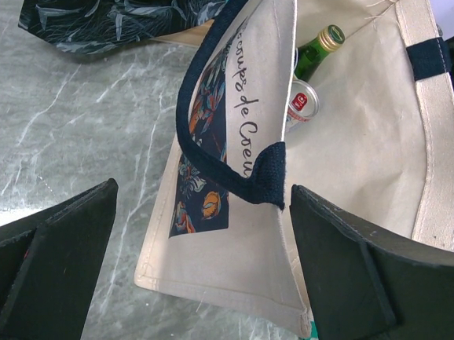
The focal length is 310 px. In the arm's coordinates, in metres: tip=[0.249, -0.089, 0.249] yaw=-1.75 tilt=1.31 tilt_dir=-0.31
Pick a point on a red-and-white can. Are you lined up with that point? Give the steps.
Red-and-white can: pixel (304, 100)
Where the gripper would land if it went straight down: (118, 242)
Error right in the picture ≈ 0.168 m
Error up in the picture ≈ 0.159 m
Picture right, in the arm's axes = (cos(yaw), sin(yaw)) = (cos(-1.75), sin(-1.75)) = (-0.178, -0.984)
Picture up, in the arm's axes = (-sin(yaw), cos(yaw)) = (0.984, -0.178)
Move = error right * picture right + error up * picture up = 0.168 * (-0.178, -0.984) + 0.159 * (0.984, -0.178) = (0.127, -0.194) m
Goal = tip + move = (0.249, -0.089) + (0.127, -0.194) = (0.376, -0.283) m
Distance to move = sqrt(0.127^2 + (-0.194)^2) = 0.232 m
Lined up (within 0.02 m)? 0.232 >= 0.02, so no
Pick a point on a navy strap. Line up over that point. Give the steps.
Navy strap: pixel (430, 55)
Where the gripper would land if it went straight down: (118, 242)
Error right in the picture ≈ 0.221 m
Error up in the picture ≈ 0.158 m
Picture right, in the arm's axes = (cos(yaw), sin(yaw)) = (cos(-1.75), sin(-1.75)) = (-0.178, -0.984)
Picture up, in the arm's axes = (-sin(yaw), cos(yaw)) = (0.984, -0.178)
Move = error right * picture right + error up * picture up = 0.221 * (-0.178, -0.984) + 0.158 * (0.984, -0.178) = (0.116, -0.246) m
Goal = tip + move = (0.249, -0.089) + (0.116, -0.246) = (0.365, -0.335) m
Distance to move = sqrt(0.116^2 + (-0.246)^2) = 0.272 m
Lined up before moving (within 0.02 m)? 0.272 >= 0.02, so no
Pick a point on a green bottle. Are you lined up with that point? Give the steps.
Green bottle: pixel (330, 39)
Where the gripper would land if it went straight down: (118, 242)
Error right in the picture ≈ 0.169 m
Error up in the picture ≈ 0.208 m
Picture right, in the arm's axes = (cos(yaw), sin(yaw)) = (cos(-1.75), sin(-1.75)) = (-0.178, -0.984)
Picture up, in the arm's axes = (-sin(yaw), cos(yaw)) = (0.984, -0.178)
Move = error right * picture right + error up * picture up = 0.169 * (-0.178, -0.984) + 0.208 * (0.984, -0.178) = (0.175, -0.203) m
Goal = tip + move = (0.249, -0.089) + (0.175, -0.203) = (0.424, -0.292) m
Distance to move = sqrt(0.175^2 + (-0.203)^2) = 0.268 m
Lined up (within 0.02 m)? 0.268 >= 0.02, so no
